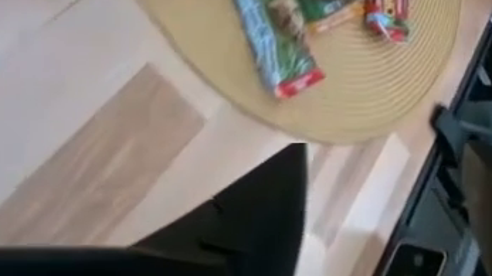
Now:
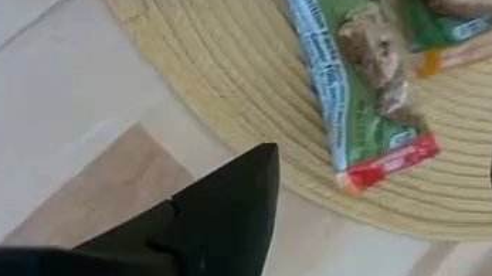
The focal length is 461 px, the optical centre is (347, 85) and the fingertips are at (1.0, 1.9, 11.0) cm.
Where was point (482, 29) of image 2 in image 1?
[339, 6]
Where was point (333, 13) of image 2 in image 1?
out of view
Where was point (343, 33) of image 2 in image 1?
[271, 5]
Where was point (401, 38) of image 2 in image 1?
[301, 9]
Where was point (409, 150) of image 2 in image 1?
[309, 77]
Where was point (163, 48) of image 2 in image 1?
[164, 14]
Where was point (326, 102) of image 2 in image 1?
[260, 49]
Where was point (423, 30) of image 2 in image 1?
[307, 8]
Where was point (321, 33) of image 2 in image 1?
[255, 7]
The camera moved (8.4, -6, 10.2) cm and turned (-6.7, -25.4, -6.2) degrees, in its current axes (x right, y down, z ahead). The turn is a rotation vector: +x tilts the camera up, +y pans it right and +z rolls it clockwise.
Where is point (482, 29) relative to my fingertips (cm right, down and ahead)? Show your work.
Same point in image 1: (339, 6)
Lens distortion: small
Corrected for the turn = (339, 6) rotated by (6.7, 25.4, 6.2) degrees = (573, -51)
Shift in x = 573 − 482 = 91 px
Pixels from centre = 573 − 347 = 226 px
Depth = (focal length × move right − pixels from centre × move ahead) / shift = (461 × 8.4 − 226 × 10.2) / 91 = (3872.4 − 2305.2) / 91 = 1567.2 / 91 = 17.2 cm
Right of the camera = (x − centre x) × depth / focal length = (482 − 347) × 17.2 / 461 = 5.0 cm
Down from the camera = (y − centre y) × depth / focal length = (29 − 85) × 17.2 / 461 = -2.1 cm
From the fingertips = (right, down, depth) − fingertips = (5.0, -2.1, 17.2) − (1.0, 1.9, 11.0) = (4.0, -4.0, 6.2) cm
Would closing now pinch that exact spot? no
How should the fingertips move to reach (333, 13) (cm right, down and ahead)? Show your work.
Same point in image 1: out of view, so can't triangulate
Estimated depth ≈ 15.8 cm
Right of the camera = (x − centre x) × depth / focal length = (333 − 347) × 15.8 / 461 = -0.5 cm
Down from the camera = (y − centre y) × depth / focal length = (13 − 85) × 15.8 / 461 = -2.5 cm
From the fingertips = (right, down, depth) − fingertips = (-0.5, -2.5, 15.8) − (1.0, 1.9, 11.0) = (-1.5, -4.4, 4.8) cm
Would closing now pinch that exact spot? no
